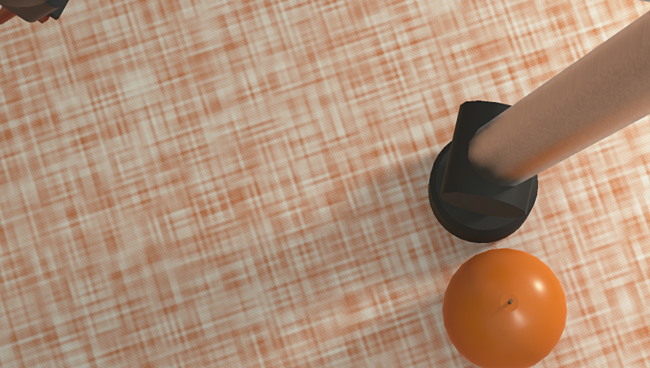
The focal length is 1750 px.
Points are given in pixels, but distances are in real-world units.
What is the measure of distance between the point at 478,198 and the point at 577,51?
0.200 meters

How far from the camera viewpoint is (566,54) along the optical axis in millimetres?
1259

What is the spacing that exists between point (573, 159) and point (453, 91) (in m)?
0.098

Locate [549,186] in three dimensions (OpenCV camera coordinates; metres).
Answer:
(0.159, 0.002, 1.240)

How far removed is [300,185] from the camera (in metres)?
1.242

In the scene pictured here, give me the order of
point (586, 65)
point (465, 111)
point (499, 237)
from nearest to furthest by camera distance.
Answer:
point (586, 65)
point (465, 111)
point (499, 237)

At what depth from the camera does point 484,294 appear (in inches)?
45.27

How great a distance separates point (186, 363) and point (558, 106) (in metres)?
0.396

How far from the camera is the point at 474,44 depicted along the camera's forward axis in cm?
126.1

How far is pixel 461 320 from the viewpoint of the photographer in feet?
3.798

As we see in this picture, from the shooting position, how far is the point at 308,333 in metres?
1.221

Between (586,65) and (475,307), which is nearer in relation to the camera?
(586,65)

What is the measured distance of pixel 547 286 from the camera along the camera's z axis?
3.797 feet

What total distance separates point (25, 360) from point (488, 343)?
1.062 feet

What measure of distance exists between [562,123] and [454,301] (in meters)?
0.252

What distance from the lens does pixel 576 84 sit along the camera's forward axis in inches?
35.51

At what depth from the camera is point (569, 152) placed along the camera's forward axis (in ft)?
3.230

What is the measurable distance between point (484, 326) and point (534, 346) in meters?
0.037

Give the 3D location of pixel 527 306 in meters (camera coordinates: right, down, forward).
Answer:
(0.133, 0.080, 1.147)

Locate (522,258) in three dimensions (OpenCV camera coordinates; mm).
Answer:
(131, 50, 1165)

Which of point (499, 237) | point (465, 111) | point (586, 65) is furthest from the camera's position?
point (499, 237)

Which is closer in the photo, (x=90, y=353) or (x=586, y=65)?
(x=586, y=65)
